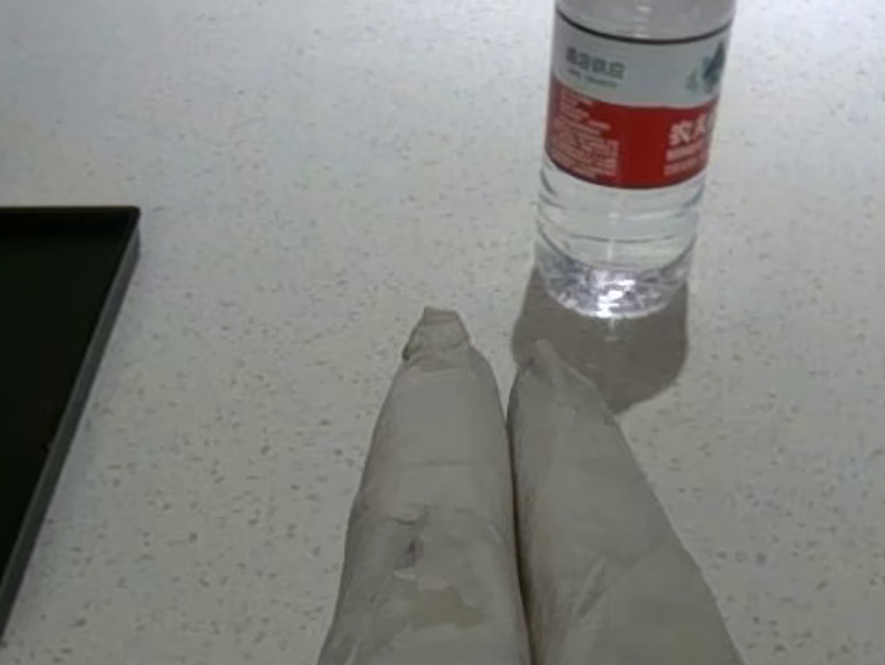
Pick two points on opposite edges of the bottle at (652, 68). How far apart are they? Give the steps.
Real size: about 5.9 cm
Edges: (551, 56), (722, 77)
Size in the image = sqrt((722 - 551)^2 + (77 - 56)^2) = 172 px
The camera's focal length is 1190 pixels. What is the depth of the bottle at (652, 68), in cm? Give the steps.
Depth = focal length * real size / size in the image = 1190 * 5.9 / 172 = 40.8 cm
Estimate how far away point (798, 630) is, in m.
0.35
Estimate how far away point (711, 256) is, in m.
0.49
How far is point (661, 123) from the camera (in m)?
0.41
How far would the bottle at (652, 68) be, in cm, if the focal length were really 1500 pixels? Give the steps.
Depth = focal length * real size / size in the image = 1500 * 5.9 / 172 = 51.5 cm
